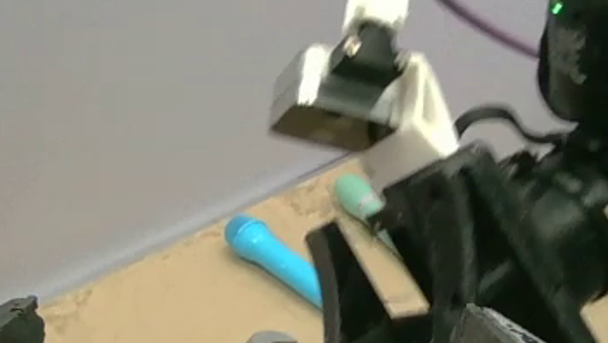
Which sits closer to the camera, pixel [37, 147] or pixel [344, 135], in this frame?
pixel [344, 135]

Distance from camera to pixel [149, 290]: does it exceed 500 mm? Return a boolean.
true

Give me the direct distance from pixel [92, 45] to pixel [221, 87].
188 mm

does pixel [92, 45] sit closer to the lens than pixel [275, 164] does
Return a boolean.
true

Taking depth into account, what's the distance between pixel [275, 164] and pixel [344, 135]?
763 mm

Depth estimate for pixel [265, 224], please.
882 mm

